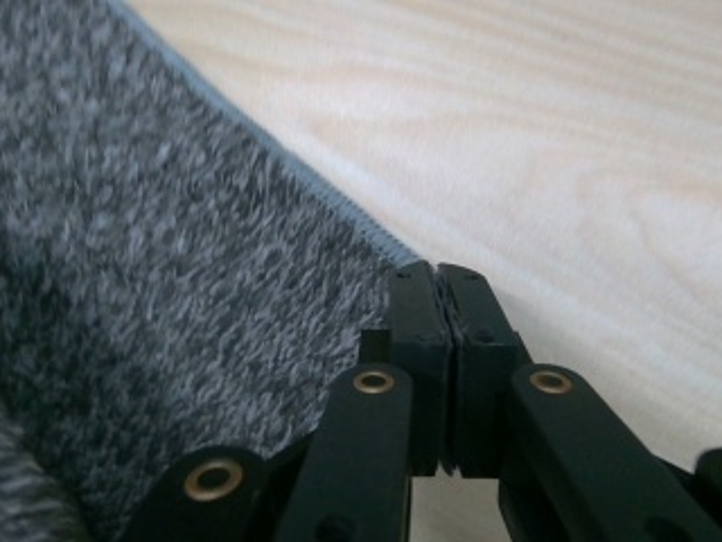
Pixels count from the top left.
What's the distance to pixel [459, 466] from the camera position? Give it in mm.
76mm

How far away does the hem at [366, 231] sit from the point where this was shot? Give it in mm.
115mm

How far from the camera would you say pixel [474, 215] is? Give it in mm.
126mm

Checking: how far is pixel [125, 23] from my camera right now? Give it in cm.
16.9cm

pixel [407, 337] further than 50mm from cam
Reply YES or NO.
YES

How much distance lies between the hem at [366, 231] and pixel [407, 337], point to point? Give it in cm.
4.5cm

